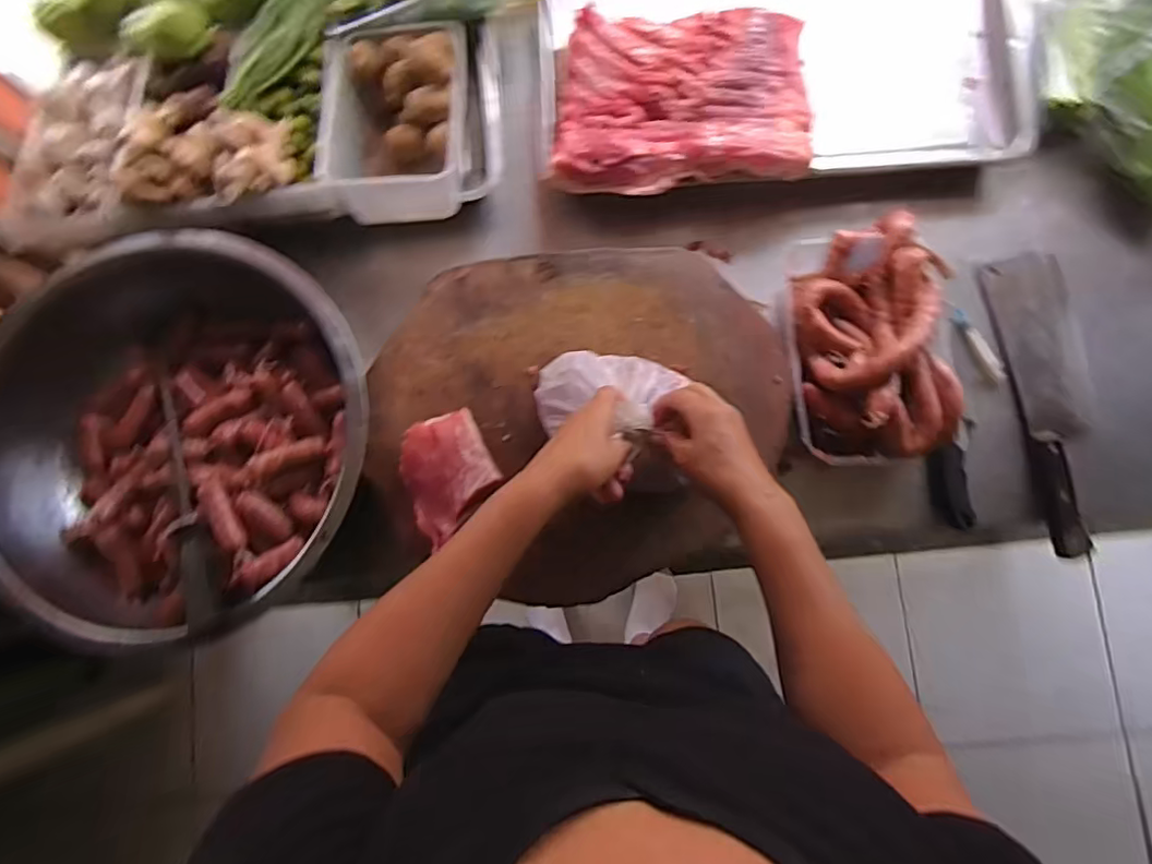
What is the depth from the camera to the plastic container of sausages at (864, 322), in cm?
70.7
